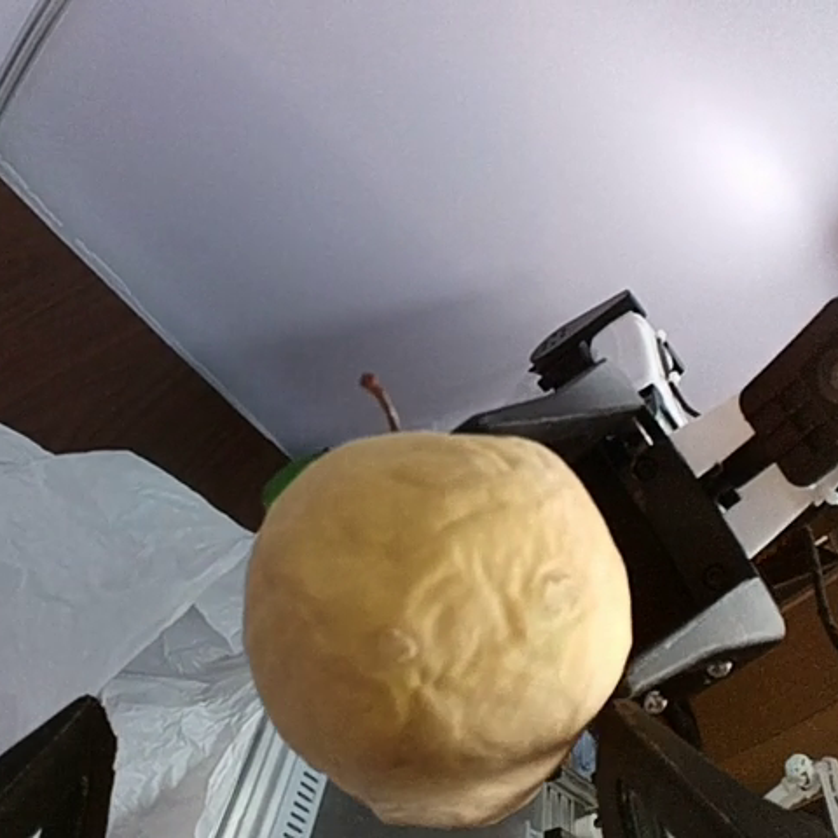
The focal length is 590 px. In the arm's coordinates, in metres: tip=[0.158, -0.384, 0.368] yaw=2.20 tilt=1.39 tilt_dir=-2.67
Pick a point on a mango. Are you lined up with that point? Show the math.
Mango: pixel (439, 611)
Spot straight below the gripper: (354, 740)
Gap right in the picture ≈ -0.014 m, after correcting for the viewing angle (in raw pixels, the point is right of the landing spot)
Gap up in the picture ≈ 0.005 m
Picture right, in the arm's axes = (cos(yaw), sin(yaw)) = (cos(2.20), sin(2.20)) = (-0.589, 0.808)
Picture up, in the arm's axes = (-sin(yaw), cos(yaw)) = (-0.808, -0.589)
Move = gap right × picture right + gap up × picture up = -0.014 × (-0.589, 0.808) + 0.005 × (-0.808, -0.589) = (0.004, -0.014) m
Target = tip + move = (0.158, -0.384) + (0.004, -0.014) = (0.162, -0.398) m
Distance to move = √(0.004² + (-0.014)²) = 0.015 m
Lined up (within 0.02 m)? 0.015 < 0.02, so yes
